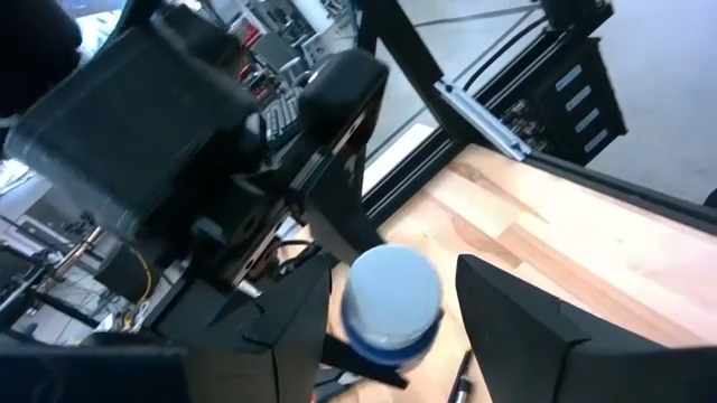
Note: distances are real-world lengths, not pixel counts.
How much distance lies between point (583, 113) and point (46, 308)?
17.647 feet

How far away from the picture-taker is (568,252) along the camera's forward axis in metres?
0.32

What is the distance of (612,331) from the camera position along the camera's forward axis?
0.06m

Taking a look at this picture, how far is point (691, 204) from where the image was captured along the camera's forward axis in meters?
0.28

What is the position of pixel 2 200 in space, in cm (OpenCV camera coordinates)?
(-395.8, -4.2, 396.1)

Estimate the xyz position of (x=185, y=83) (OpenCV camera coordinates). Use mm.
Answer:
(-44, -30, 89)

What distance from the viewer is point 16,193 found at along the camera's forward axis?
13.279ft

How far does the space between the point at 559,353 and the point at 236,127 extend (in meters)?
0.09

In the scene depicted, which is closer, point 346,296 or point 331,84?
point 346,296

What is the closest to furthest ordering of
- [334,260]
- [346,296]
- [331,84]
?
[346,296] < [331,84] < [334,260]

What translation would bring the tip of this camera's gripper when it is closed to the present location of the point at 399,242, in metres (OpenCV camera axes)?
(0.040, 0.031, 0.374)

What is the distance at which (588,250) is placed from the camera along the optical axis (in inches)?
12.11

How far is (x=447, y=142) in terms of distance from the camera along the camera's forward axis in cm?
53.5

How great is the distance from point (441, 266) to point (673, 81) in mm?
1397

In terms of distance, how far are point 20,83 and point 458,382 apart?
1.056 feet

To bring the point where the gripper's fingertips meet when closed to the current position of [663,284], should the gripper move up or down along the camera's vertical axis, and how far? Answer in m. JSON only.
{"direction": "down", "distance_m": 0.038}

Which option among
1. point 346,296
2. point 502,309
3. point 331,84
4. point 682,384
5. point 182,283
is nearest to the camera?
point 682,384

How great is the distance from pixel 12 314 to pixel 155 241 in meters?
4.66

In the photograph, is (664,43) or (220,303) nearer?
(220,303)

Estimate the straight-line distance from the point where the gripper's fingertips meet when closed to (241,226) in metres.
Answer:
0.06

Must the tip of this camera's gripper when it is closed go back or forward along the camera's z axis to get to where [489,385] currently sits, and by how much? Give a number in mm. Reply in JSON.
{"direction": "back", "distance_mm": 23}

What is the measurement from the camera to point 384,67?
156 mm

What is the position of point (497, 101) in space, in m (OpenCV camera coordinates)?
(0.196, -0.149, 0.518)

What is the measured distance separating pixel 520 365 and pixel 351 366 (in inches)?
2.91

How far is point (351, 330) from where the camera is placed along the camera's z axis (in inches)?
4.00

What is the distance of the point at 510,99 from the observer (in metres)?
0.52
